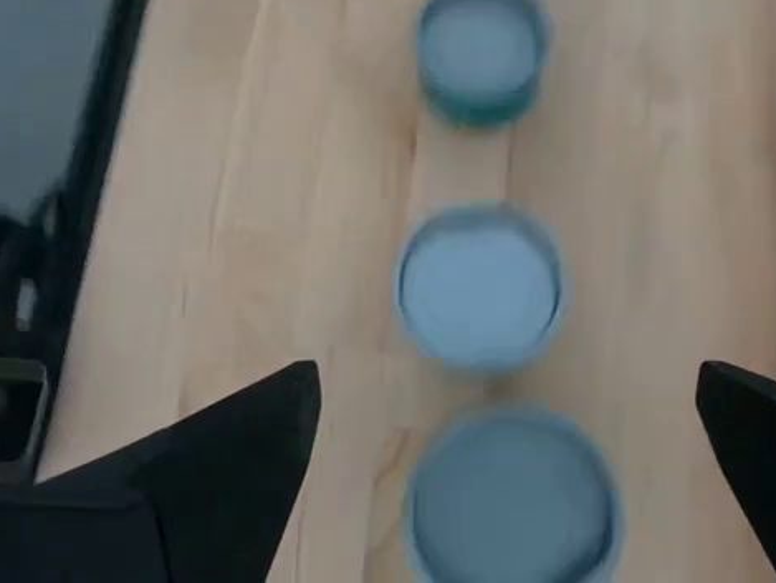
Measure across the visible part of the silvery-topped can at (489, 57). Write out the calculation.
Real size ~ 5.8 cm
Edges: (419, 57), (546, 57)
Size in pixels = 546 - 419 = 127 px
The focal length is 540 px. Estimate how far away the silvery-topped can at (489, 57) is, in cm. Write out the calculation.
Distance = focal length * real size / size in pixels = 540 * 5.8 / 127 = 24.7 cm
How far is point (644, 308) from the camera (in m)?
0.252
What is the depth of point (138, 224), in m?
0.258
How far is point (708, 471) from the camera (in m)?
0.238
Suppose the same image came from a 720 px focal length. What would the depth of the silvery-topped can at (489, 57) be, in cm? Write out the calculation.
Distance = focal length * real size / size in pixels = 720 * 5.8 / 127 = 32.9 cm
